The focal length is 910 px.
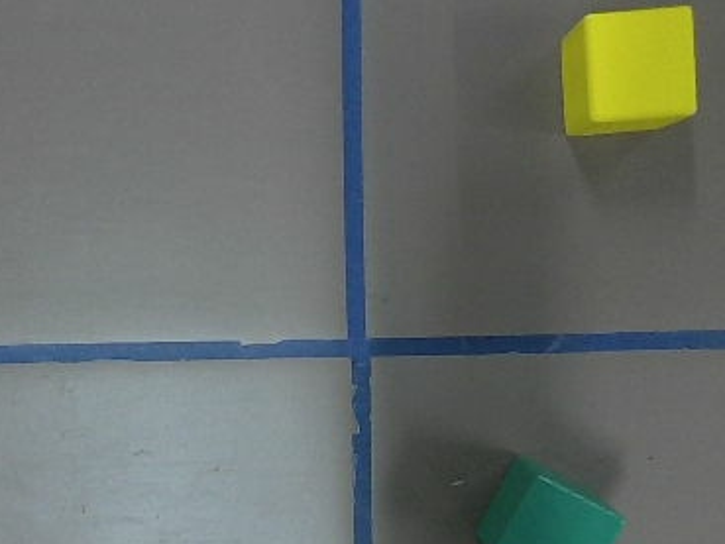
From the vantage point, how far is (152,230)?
47.2 cm

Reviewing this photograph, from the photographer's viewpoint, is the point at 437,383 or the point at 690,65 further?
the point at 437,383

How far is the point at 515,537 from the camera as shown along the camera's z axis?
43.0cm

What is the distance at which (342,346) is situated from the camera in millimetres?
476

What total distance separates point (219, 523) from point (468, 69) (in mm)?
270

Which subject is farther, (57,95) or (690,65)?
(57,95)

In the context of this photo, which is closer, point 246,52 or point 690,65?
point 690,65

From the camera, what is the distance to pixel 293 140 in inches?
18.67

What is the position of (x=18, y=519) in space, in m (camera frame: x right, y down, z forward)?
(-0.184, 0.132, 0.469)

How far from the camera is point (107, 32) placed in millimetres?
470

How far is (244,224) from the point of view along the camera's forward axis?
1.554ft

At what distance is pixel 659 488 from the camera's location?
19.05 inches

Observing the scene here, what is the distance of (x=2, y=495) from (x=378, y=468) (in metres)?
0.20

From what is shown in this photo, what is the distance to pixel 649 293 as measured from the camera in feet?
1.58

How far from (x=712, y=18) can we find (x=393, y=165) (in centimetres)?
17.6

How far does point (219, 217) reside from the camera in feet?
1.55

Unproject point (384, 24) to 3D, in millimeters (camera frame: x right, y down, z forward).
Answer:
(10, -125, 476)

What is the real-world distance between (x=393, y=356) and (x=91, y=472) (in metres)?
0.17

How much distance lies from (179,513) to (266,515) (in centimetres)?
4.6

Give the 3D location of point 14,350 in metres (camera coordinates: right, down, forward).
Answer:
(-0.183, 0.041, 0.469)

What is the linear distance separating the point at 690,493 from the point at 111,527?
30.8 cm
